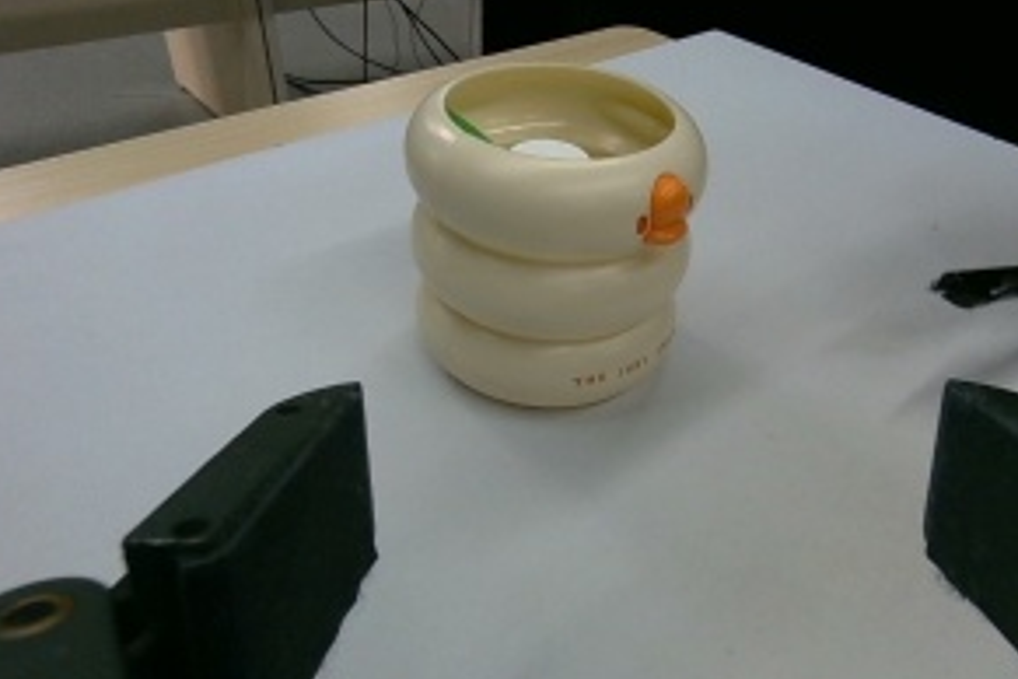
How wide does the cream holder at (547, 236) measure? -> Roughly 9.2 cm
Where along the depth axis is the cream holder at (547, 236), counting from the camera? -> Roughly 22.9 cm
